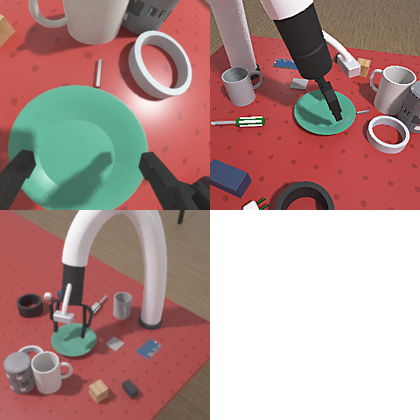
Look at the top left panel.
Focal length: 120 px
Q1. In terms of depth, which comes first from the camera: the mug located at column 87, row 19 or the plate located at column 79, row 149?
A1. the mug

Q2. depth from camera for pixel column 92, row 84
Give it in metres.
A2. 0.143 m

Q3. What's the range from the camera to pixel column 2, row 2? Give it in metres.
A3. 0.139 m

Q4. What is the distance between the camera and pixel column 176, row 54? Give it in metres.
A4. 0.156 m

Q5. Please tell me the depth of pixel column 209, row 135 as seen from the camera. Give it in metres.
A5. 0.164 m

